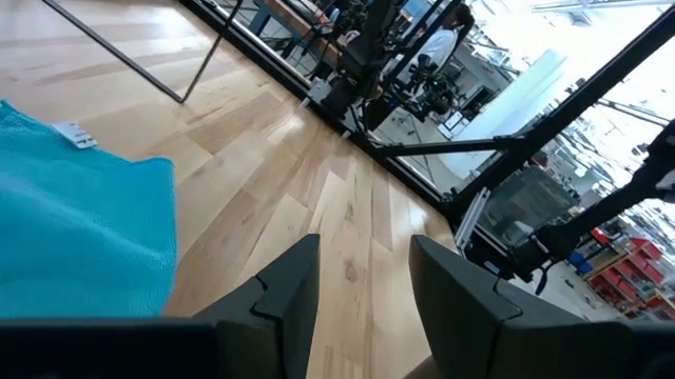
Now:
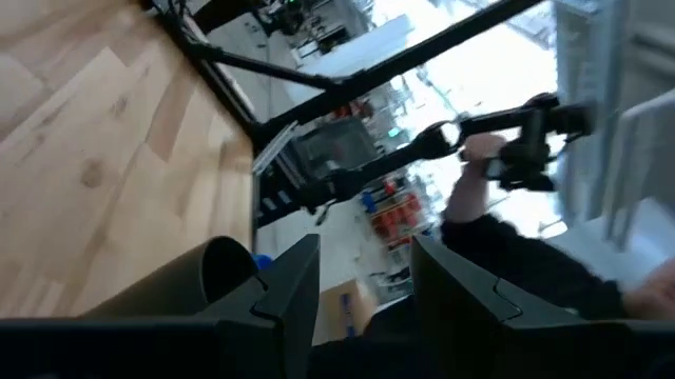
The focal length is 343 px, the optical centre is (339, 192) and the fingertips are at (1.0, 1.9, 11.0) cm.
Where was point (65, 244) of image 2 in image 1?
[352, 331]
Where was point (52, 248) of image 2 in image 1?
[346, 335]
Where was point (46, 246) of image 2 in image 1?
[342, 334]
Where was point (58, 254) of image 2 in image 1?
[350, 340]
